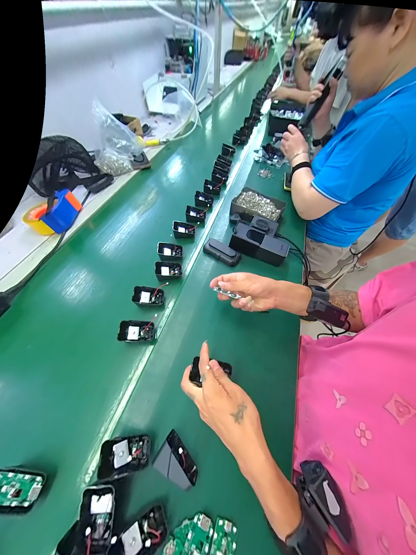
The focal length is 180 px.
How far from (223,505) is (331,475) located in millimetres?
167

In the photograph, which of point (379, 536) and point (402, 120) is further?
point (402, 120)

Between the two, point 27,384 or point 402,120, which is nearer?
point 402,120

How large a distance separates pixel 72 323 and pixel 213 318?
1.701ft

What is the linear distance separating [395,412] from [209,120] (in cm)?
175.3

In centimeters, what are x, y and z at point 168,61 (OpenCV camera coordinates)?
(-24.3, -133.1, 110.2)

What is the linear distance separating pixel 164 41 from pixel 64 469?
1962mm

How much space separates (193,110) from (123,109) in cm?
51.0

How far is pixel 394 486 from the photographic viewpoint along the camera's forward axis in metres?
0.155

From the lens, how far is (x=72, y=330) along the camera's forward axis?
0.611 meters

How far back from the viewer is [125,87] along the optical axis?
1044 mm

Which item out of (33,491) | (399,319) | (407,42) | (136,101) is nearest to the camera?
(399,319)

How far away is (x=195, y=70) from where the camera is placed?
1.148 metres

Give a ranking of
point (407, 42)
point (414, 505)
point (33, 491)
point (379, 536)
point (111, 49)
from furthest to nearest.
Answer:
point (111, 49)
point (407, 42)
point (33, 491)
point (379, 536)
point (414, 505)

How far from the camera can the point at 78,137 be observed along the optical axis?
1.286m

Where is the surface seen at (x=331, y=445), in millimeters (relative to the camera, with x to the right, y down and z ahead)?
(158, 215, 228)

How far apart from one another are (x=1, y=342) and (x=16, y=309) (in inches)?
3.49

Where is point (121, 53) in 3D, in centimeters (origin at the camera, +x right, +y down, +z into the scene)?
(-44.8, -116.8, 93.0)

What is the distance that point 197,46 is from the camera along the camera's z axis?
993 mm

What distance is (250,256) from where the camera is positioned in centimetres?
52.5

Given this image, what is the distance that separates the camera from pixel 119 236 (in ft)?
1.836

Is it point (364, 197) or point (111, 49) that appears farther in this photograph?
point (111, 49)

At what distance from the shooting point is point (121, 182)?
2.453 feet
